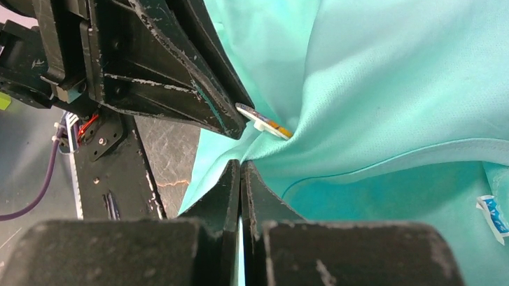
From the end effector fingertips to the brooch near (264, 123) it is 0.025 m.
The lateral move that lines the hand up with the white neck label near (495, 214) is 0.150 m to the right.
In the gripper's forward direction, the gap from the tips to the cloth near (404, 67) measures 0.056 m.
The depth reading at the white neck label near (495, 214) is 0.178 m.
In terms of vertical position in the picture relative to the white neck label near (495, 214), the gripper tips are further up.
